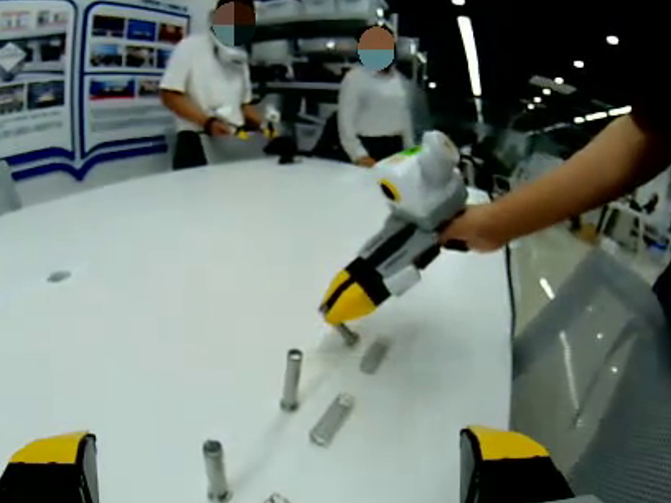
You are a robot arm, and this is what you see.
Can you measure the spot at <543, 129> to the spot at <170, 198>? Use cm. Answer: Estimated: 531.9 cm.
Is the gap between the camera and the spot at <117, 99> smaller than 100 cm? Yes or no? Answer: No
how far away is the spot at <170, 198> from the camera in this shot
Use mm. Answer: Its depth is about 856 mm.
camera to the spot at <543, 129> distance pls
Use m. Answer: 4.363 m from the camera.
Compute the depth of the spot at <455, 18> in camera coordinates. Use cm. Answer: The depth is 366.4 cm.
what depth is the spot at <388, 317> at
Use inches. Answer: 16.9 in or so.
